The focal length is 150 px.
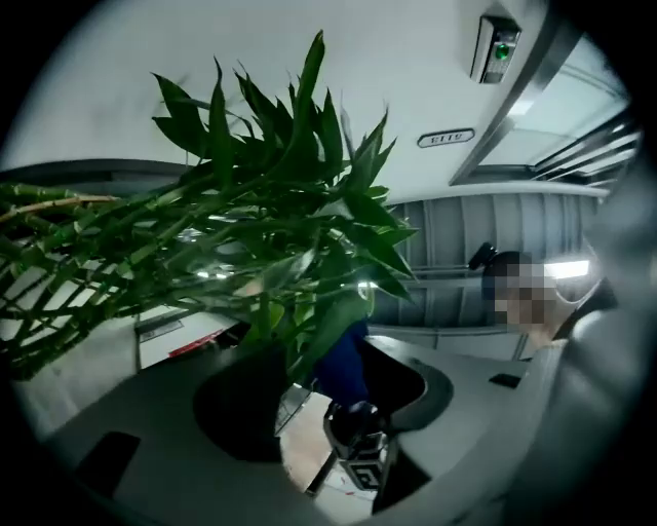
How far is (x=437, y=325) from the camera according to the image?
6.451 feet

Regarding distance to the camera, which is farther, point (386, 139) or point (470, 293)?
point (470, 293)

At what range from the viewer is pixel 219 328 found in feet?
13.983

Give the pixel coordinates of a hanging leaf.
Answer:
(334, 329)

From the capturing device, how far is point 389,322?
2.329m

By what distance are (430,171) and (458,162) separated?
7.57 inches

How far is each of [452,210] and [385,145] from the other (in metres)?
1.769

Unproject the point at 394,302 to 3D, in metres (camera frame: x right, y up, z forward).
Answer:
(1.039, -0.632, 2.247)

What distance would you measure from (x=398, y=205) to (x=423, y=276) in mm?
1049

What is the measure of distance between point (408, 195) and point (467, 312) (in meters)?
1.867

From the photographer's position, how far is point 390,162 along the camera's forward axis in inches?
29.01

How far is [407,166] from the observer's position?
2.621 feet

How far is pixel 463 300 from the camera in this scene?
1.747 m

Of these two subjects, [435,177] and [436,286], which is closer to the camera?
[435,177]

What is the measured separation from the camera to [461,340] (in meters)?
1.596

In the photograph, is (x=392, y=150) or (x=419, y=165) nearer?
(x=392, y=150)

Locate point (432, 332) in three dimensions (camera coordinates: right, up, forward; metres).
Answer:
(1.442, -0.970, 1.783)

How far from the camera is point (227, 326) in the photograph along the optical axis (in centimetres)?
446.1
